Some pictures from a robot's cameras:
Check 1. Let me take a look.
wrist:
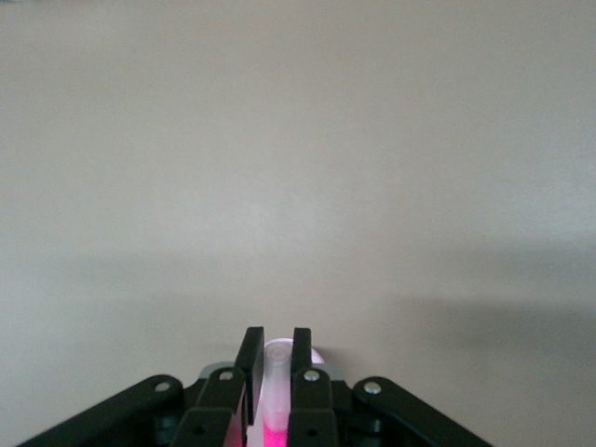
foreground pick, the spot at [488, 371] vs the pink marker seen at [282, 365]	The pink marker seen at [282, 365]
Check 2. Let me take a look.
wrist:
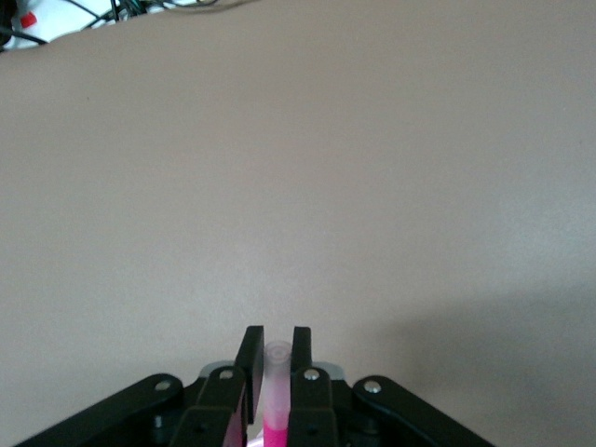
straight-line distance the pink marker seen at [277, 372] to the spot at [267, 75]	12.6 inches
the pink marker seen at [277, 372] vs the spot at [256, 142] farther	The spot at [256, 142]
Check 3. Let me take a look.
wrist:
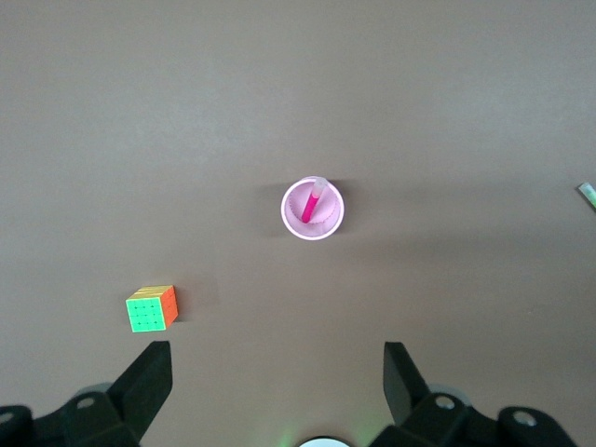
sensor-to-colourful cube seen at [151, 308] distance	23.9 inches
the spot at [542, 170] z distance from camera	23.2 inches
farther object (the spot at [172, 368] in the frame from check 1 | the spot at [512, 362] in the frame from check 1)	The spot at [172, 368] in the frame from check 1
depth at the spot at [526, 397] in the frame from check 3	26.3 inches
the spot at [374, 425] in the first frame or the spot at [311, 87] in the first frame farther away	The spot at [311, 87] in the first frame
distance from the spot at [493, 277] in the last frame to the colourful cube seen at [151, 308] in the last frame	23.3 inches
